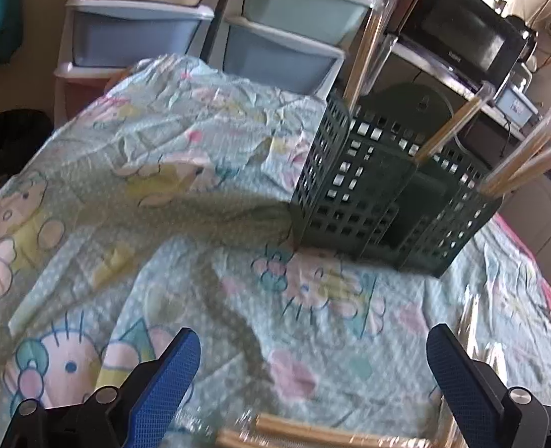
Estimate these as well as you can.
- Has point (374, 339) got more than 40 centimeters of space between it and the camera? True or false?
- False.
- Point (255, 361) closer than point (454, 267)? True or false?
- True.
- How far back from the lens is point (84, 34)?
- That's 47.7 centimeters.
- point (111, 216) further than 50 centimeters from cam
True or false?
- False.
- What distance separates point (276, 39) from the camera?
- Estimated at 61.5 centimeters.
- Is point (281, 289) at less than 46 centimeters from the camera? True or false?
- True.
